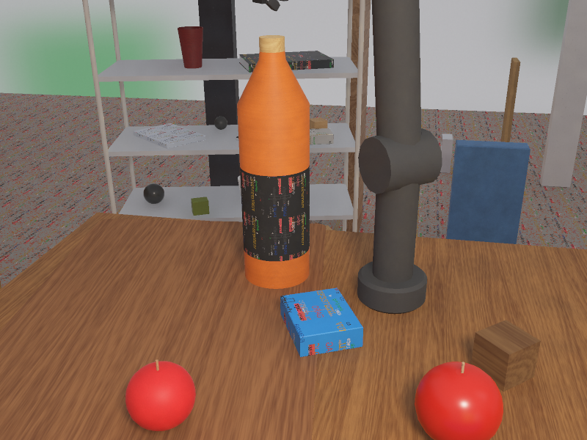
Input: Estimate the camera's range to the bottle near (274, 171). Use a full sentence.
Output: Along the camera's viewing axis, the bottle near (274, 171) is 29.1 inches out.
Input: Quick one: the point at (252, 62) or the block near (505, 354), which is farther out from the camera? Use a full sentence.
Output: Between the block near (505, 354) and the point at (252, 62), the object deeper in the scene is the point at (252, 62).
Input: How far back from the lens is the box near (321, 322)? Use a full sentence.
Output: The box near (321, 322) has a depth from the camera of 26.9 inches.
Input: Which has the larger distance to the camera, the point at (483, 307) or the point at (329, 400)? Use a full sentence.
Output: Checking the point at (483, 307) against the point at (329, 400), the farther from the camera turns out to be the point at (483, 307).
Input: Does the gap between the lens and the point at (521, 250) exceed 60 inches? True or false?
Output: False
